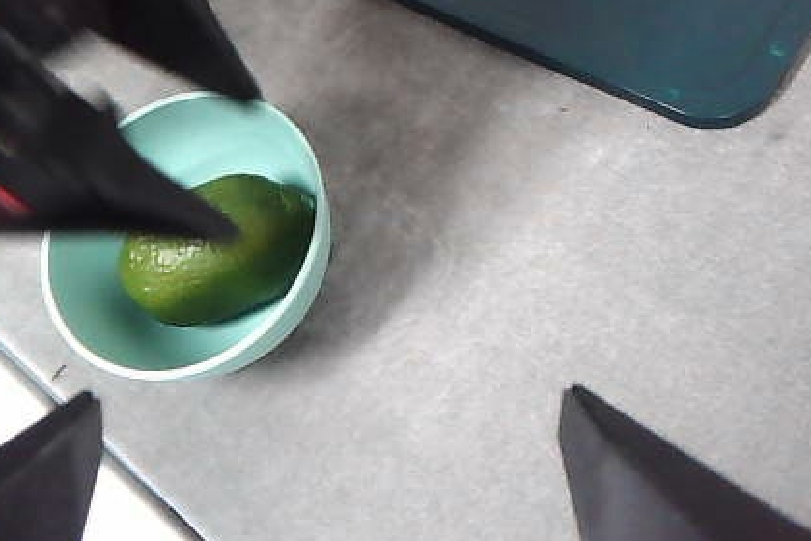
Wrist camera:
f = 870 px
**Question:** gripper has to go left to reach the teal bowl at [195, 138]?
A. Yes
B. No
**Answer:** A

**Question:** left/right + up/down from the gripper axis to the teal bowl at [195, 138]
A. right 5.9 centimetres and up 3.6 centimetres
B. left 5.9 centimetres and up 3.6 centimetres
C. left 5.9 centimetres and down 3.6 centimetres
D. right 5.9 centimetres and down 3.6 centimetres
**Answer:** C

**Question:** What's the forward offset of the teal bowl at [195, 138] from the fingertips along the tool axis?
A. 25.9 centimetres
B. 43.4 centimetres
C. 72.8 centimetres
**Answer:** A

